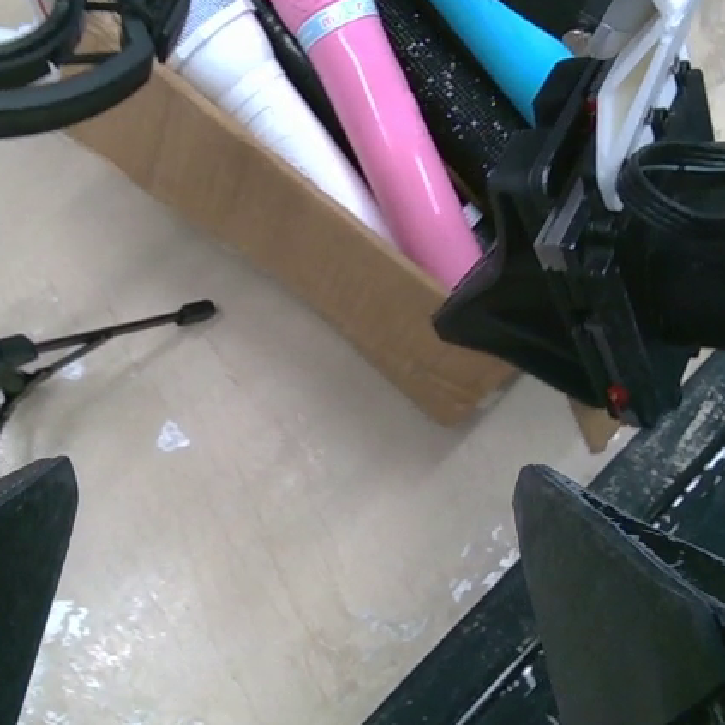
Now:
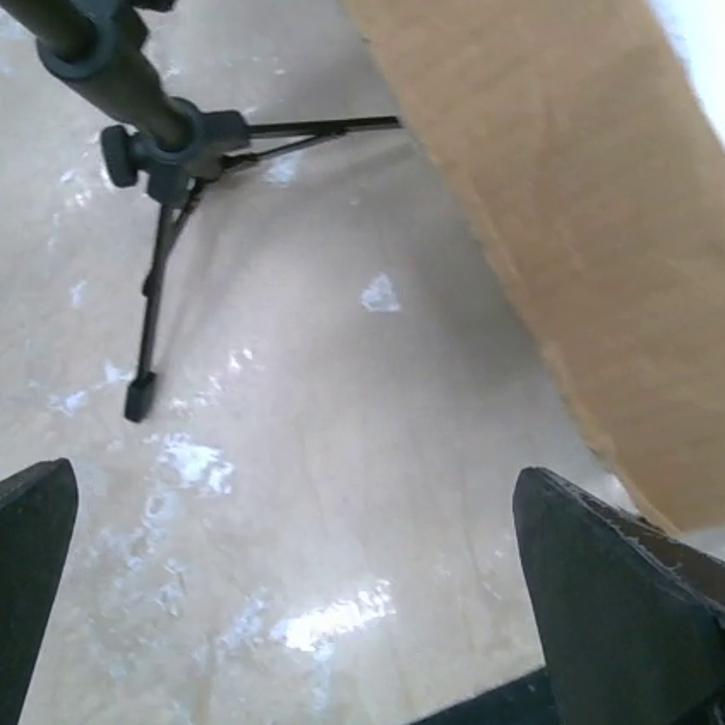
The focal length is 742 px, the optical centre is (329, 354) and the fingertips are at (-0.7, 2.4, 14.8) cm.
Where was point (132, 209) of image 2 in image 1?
out of view
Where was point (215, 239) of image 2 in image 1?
[32, 435]
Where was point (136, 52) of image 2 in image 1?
out of view
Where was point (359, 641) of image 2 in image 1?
out of view
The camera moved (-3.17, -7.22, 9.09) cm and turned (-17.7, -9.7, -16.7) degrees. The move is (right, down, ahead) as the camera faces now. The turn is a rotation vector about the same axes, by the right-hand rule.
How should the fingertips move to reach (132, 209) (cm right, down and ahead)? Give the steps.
In image 1: out of view, so can't triangulate
Depth by eye ≈ 32.3 cm
Right of the camera = (x − centre x) × depth ÷ focal length = (132 − 329) × 32.3 ÷ 742 = -8.6 cm
Down from the camera = (y − centre y) × depth ÷ focal length = (209 − 354) × 32.3 ÷ 742 = -6.3 cm
Offset = (right, down, depth) − fingertips = (-8.6, -6.3, 32.3) − (-0.7, 2.4, 14.8) = (-7.9, -8.7, 17.5) cm
Is that point where the fingertips would close? no
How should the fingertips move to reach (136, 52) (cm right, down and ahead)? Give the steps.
In image 1: out of view, so can't triangulate
Depth by eye ≈ 18.3 cm
Right of the camera = (x − centre x) × depth ÷ focal length = (136 − 329) × 18.3 ÷ 742 = -4.8 cm
Down from the camera = (y − centre y) × depth ÷ focal length = (52 − 354) × 18.3 ÷ 742 = -7.4 cm
Offset = (right, down, depth) − fingertips = (-4.8, -7.4, 18.3) − (-0.7, 2.4, 14.8) = (-4.1, -9.8, 3.5) cm
Is that point where the fingertips would close? no
